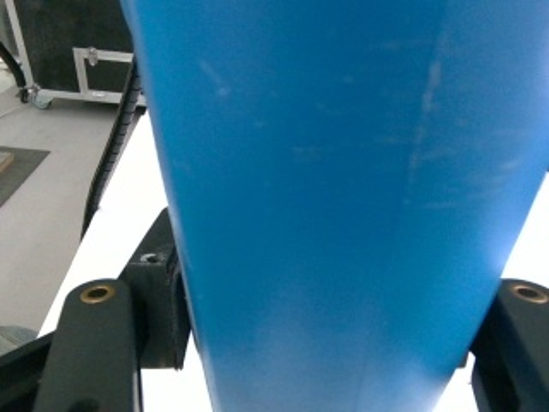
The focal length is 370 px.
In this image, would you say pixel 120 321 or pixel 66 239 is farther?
pixel 66 239

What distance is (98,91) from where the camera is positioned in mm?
1730

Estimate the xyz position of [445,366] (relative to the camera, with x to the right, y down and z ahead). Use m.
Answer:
(0.032, 0.030, 0.071)

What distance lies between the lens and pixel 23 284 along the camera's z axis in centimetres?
102.6

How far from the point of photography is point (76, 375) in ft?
0.169

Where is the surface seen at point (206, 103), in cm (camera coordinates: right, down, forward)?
(-0.8, -1.2, 4.2)

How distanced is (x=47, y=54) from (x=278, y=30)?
202.7 centimetres

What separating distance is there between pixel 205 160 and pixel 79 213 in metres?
1.417

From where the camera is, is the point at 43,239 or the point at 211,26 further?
the point at 43,239

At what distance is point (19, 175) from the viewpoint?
1.401 m

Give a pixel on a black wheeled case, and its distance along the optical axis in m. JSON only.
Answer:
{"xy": [74, 57], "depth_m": 1.620}

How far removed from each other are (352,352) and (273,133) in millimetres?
40

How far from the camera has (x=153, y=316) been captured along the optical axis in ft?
0.248

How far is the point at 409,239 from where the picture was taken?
4.9 cm

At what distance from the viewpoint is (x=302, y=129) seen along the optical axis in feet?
0.138

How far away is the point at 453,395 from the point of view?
0.242 m

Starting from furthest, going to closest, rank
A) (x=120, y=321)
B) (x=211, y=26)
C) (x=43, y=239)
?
(x=43, y=239) > (x=120, y=321) > (x=211, y=26)
